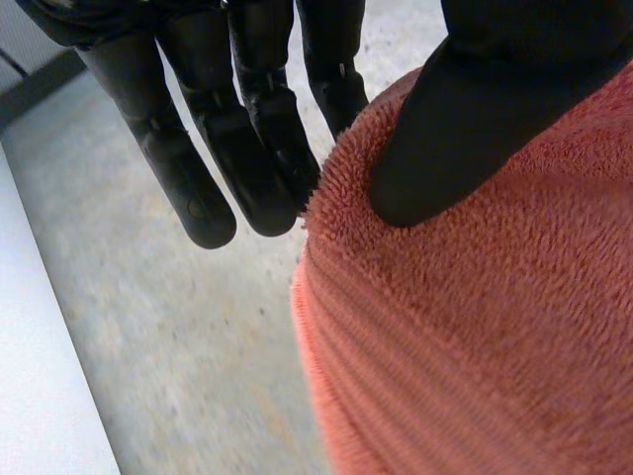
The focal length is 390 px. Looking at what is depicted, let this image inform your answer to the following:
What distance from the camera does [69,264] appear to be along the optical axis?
789 millimetres

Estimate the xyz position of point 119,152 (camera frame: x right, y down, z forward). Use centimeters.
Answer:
(-47.5, -21.1, 92.4)

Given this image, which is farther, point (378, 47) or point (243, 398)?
point (378, 47)

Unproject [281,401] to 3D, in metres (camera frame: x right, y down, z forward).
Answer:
(-0.051, 0.226, 0.545)

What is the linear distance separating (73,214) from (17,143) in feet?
1.373

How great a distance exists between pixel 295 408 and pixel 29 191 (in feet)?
2.869

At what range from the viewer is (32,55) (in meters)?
1.110

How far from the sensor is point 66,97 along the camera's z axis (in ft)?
3.683

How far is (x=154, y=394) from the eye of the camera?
60.0cm

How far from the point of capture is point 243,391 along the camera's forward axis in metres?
0.565

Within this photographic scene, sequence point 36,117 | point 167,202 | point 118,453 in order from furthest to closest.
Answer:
point 36,117 → point 167,202 → point 118,453

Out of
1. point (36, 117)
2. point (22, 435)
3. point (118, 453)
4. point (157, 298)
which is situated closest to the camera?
point (22, 435)

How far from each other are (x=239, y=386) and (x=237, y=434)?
65mm

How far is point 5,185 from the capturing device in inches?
36.91

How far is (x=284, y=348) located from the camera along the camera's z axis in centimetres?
58.0

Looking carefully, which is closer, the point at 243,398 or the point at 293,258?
the point at 243,398

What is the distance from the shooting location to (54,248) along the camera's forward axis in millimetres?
824

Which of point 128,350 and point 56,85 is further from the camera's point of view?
point 56,85

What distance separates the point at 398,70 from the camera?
807mm

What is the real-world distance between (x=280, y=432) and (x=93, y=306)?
43.9 centimetres

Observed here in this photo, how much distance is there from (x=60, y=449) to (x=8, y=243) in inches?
18.23

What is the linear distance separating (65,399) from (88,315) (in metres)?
0.182

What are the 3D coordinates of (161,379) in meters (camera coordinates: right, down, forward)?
(-0.246, 0.219, 0.609)
